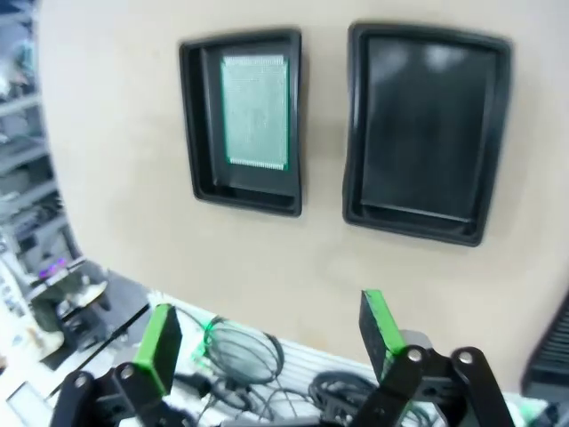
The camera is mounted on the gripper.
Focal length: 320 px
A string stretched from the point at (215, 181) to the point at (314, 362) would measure 505 millimeters.
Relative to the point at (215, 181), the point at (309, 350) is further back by 290 millimeters.
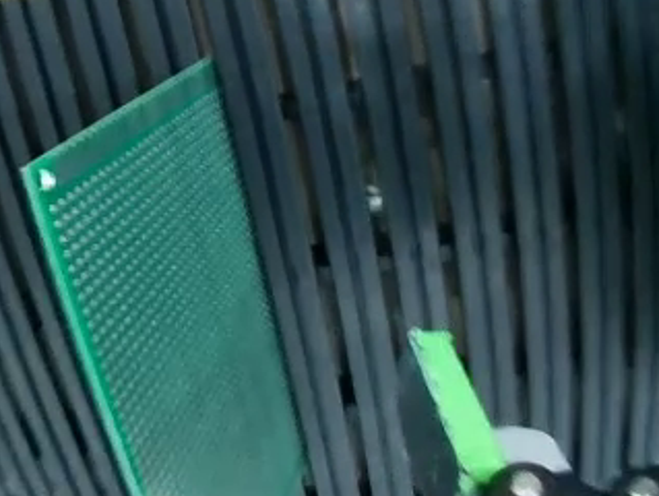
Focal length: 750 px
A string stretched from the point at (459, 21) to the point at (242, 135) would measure 57 millimeters.
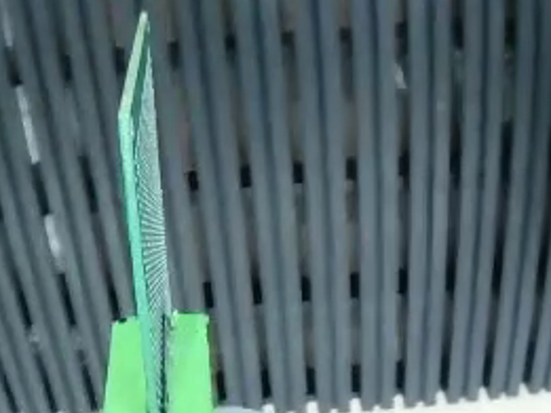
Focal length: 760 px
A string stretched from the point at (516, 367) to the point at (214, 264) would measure 118 millimeters.
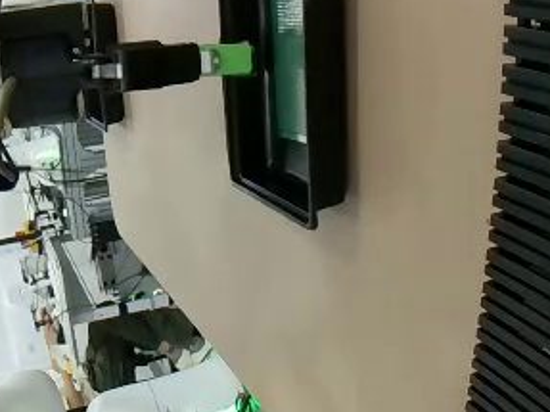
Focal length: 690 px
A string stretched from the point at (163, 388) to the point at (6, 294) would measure 1741 millimeters.
